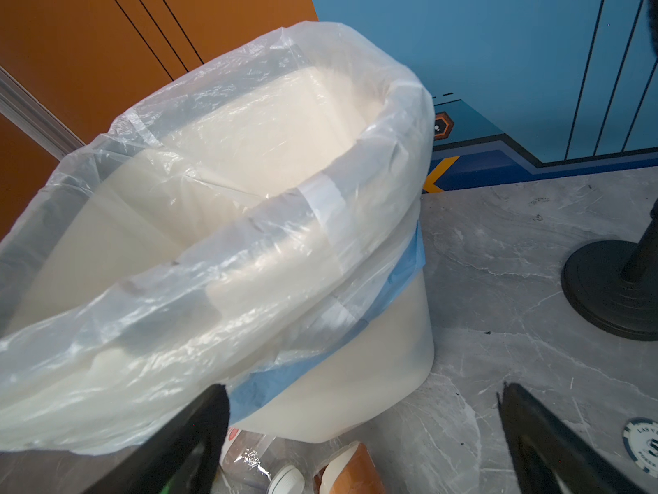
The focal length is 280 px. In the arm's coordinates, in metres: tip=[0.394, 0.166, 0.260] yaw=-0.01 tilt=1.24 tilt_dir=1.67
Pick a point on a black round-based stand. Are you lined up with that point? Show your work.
Black round-based stand: pixel (648, 309)
Going straight down, the gripper lands at: (440, 474)
Error right in the picture ≈ 0.235 m
Error up in the picture ≈ 0.114 m
Picture right, in the arm's axes = (cos(yaw), sin(yaw)) = (cos(-0.01), sin(-0.01)) = (1.000, -0.010)
Picture up, in the arm's axes = (-sin(yaw), cos(yaw)) = (0.010, 1.000)
Move = error right × picture right + error up × picture up = 0.235 × (1.000, -0.010) + 0.114 × (0.010, 1.000) = (0.236, 0.112) m
Goal = tip + move = (0.394, 0.166) + (0.236, 0.112) = (0.630, 0.278) m
Distance to move = √(0.236² + 0.112²) = 0.261 m
Lined up (within 0.02 m)? 0.261 ≥ 0.02, so no
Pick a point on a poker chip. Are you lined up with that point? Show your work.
Poker chip: pixel (656, 451)
Going straight down, the gripper lands at: (440, 474)
Error right in the picture ≈ 0.181 m
Error up in the picture ≈ 0.008 m
Picture right, in the arm's axes = (cos(yaw), sin(yaw)) = (cos(-0.01), sin(-0.01)) = (1.000, -0.010)
Picture up, in the arm's axes = (-sin(yaw), cos(yaw)) = (0.010, 1.000)
Move = error right × picture right + error up × picture up = 0.181 × (1.000, -0.010) + 0.008 × (0.010, 1.000) = (0.181, 0.006) m
Goal = tip + move = (0.394, 0.166) + (0.181, 0.006) = (0.575, 0.172) m
Distance to move = √(0.181² + 0.006²) = 0.181 m
Lined up (within 0.02 m)? 0.181 ≥ 0.02, so no
